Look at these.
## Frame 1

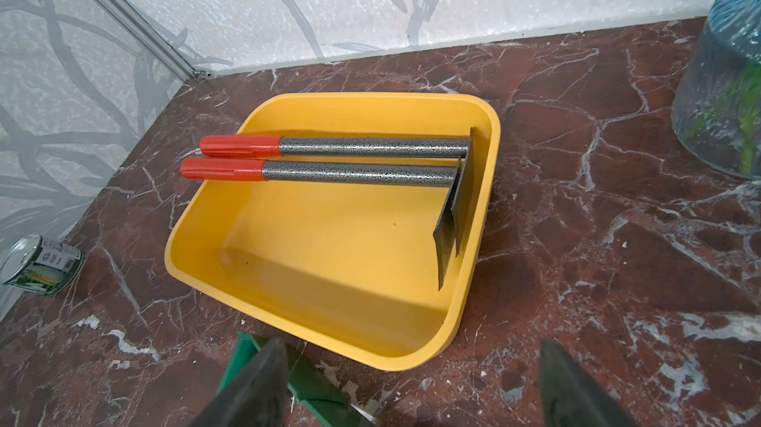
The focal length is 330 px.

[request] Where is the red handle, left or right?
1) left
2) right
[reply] 1
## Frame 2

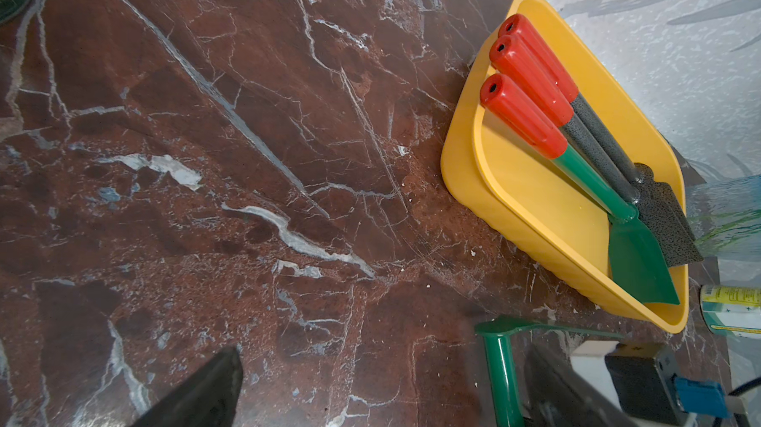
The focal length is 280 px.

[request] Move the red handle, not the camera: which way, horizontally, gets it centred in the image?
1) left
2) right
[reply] 1
